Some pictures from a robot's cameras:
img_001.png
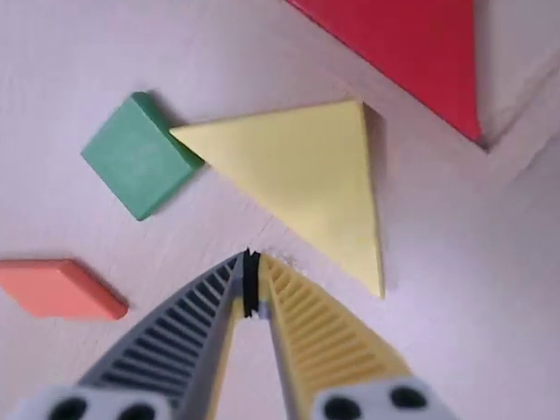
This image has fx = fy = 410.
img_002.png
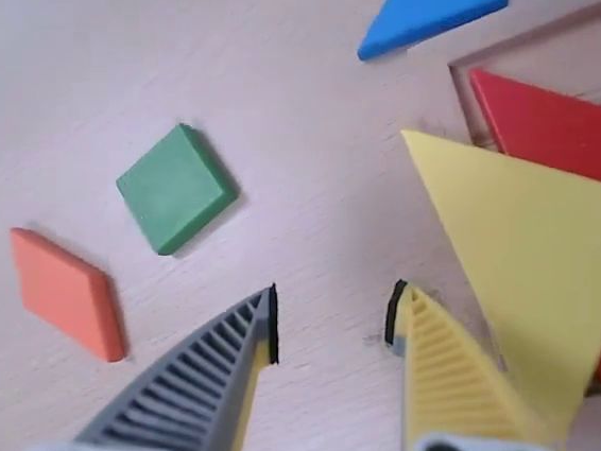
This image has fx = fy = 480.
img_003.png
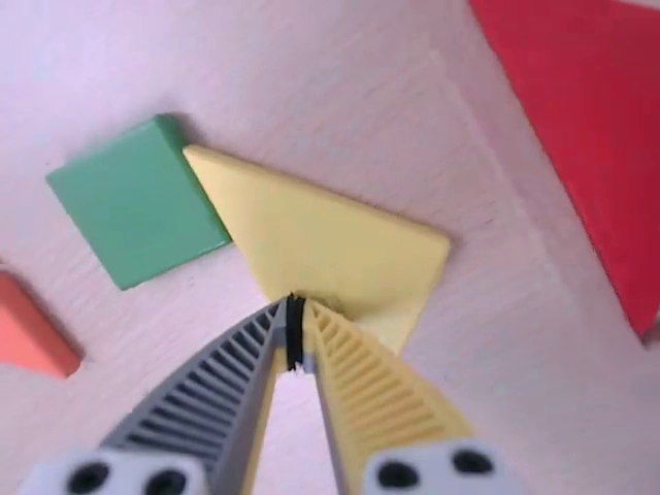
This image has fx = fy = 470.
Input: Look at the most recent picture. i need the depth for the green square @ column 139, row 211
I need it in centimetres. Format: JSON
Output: {"estimate_cm": 12.1}
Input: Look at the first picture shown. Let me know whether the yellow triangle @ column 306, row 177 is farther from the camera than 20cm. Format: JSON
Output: {"estimate": false}
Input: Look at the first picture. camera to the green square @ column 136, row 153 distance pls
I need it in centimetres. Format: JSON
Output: {"estimate_cm": 15.5}
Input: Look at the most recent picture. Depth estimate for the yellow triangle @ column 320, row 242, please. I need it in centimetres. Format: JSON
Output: {"estimate_cm": 12.4}
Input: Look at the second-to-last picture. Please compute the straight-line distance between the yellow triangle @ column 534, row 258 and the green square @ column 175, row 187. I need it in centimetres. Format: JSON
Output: {"estimate_cm": 12.1}
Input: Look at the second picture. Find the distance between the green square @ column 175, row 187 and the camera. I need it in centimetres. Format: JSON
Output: {"estimate_cm": 17.6}
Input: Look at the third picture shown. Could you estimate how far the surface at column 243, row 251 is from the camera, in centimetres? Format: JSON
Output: {"estimate_cm": 12.7}
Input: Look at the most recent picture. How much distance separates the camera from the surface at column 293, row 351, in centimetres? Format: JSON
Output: {"estimate_cm": 12.1}
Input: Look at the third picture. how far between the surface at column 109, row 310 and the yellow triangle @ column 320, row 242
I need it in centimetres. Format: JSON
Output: {"estimate_cm": 6.5}
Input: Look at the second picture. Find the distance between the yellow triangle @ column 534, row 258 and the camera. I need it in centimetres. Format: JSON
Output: {"estimate_cm": 13.7}
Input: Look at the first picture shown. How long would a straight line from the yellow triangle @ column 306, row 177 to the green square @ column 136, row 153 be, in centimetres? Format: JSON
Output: {"estimate_cm": 6.5}
